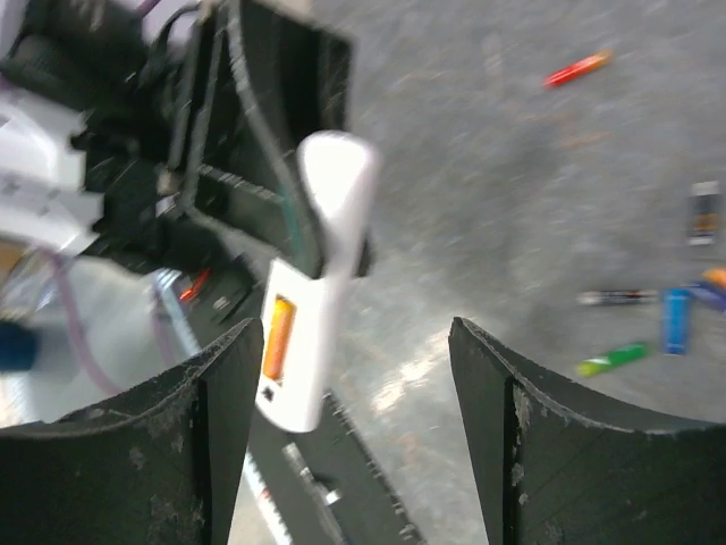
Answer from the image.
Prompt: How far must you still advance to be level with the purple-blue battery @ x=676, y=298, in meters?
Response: approximately 0.085 m

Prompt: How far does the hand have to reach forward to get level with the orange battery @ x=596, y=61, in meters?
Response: approximately 0.258 m

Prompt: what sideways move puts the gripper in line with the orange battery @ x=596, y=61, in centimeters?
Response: right: 18.7 cm

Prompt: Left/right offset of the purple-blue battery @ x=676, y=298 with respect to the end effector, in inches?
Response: right: 8.2 in

